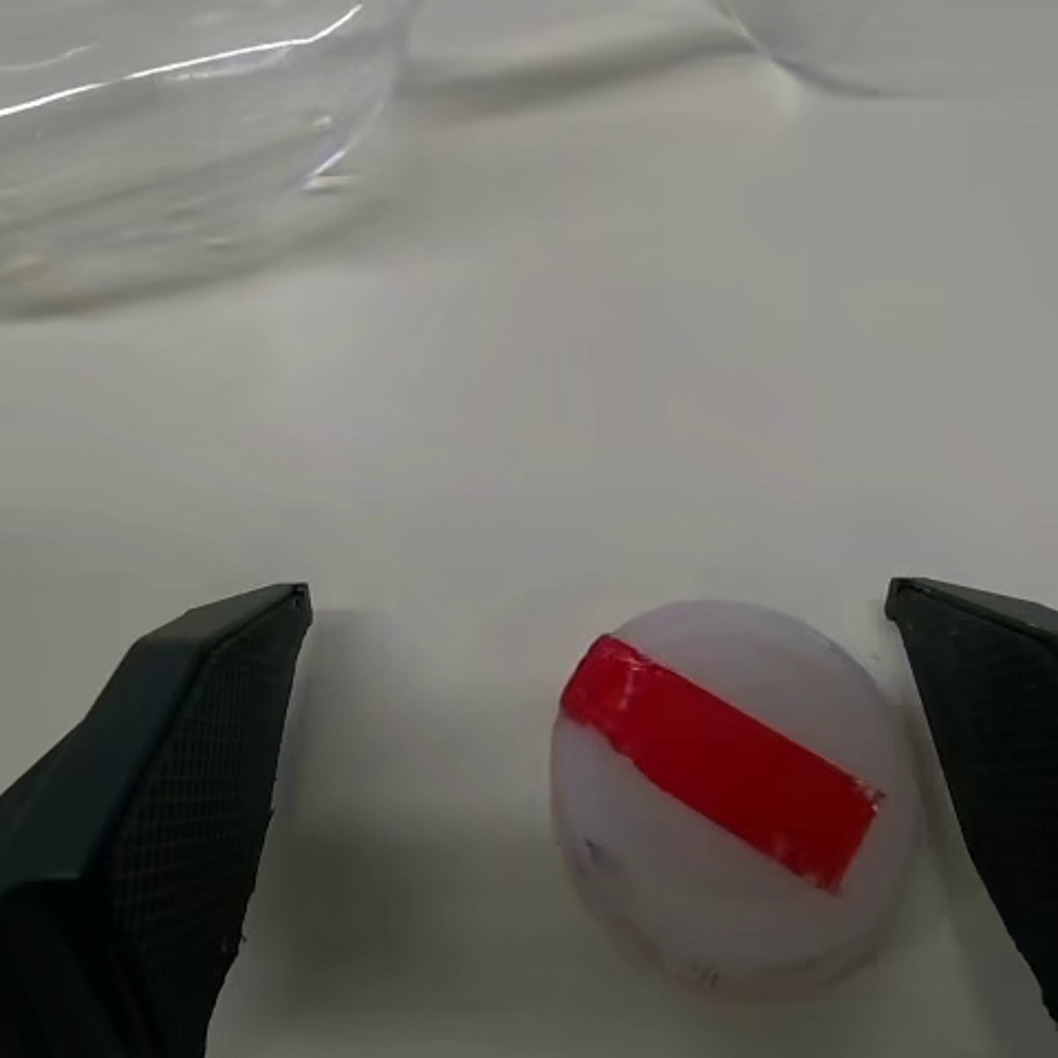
> Is the cap seen at (735, 796)'s width bigger than 7 centimetres?
No.
> In this picture, how far from the camera is the cap seen at (735, 796)? Measure in cm. Roughly is fine. Say it as you would aloud.
Eight centimetres.
